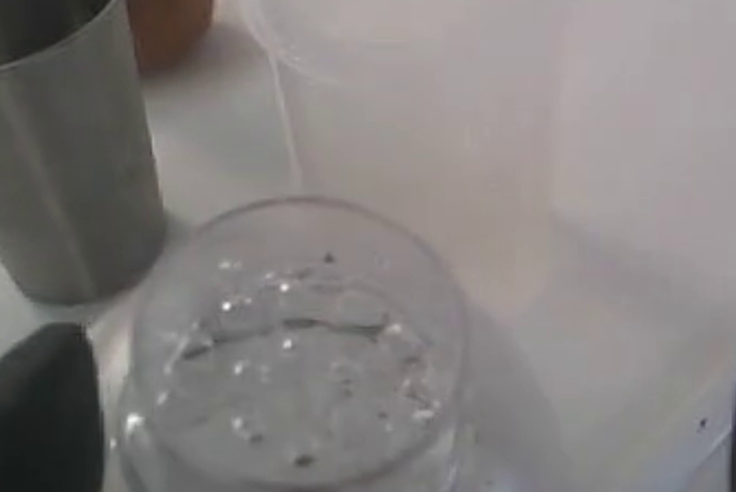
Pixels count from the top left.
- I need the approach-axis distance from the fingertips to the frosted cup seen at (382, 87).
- 18.9 cm
